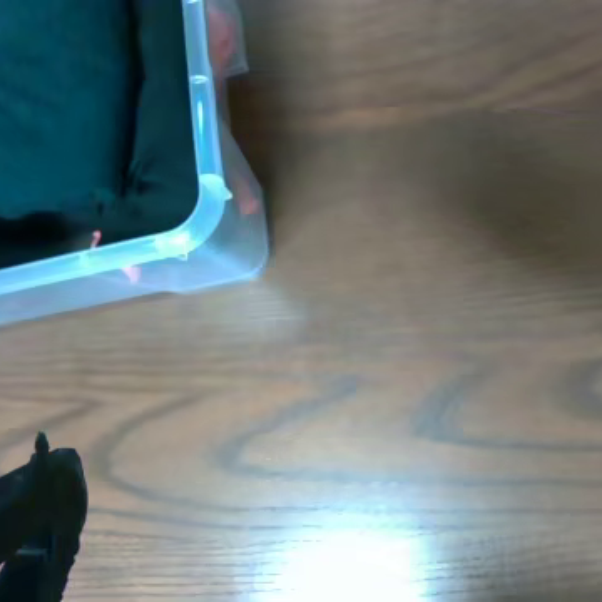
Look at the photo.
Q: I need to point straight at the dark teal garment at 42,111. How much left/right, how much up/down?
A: About 15.5 cm left and 4.5 cm up.
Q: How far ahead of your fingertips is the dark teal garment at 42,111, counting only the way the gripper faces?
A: It's 21.0 cm.
